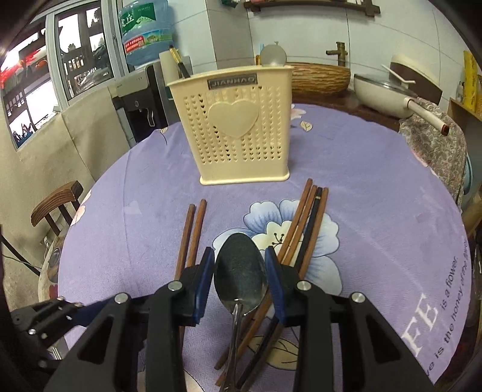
The metal spoon at (241, 268) is at a depth of 4.2 in.
The distance separating the metal spoon at (241, 268) and the cream holder at (238, 136) is roughly 6.2 in.
The camera is separated from the cream holder at (238, 136) by 8.3 in.
The vector from the spot at (333, 225) to the spot at (219, 202) has a length of 5.6 in.
The spot at (266, 309) and the spot at (315, 228) are 3.9 in apart.
Along the camera's viewing axis, the spot at (219, 202) is 9.4 in out.
The estimated depth of the spot at (187, 230) from the camera is 8.1 in.
Relative to the camera, the spot at (333, 225) sits at a depth of 7.4 in.
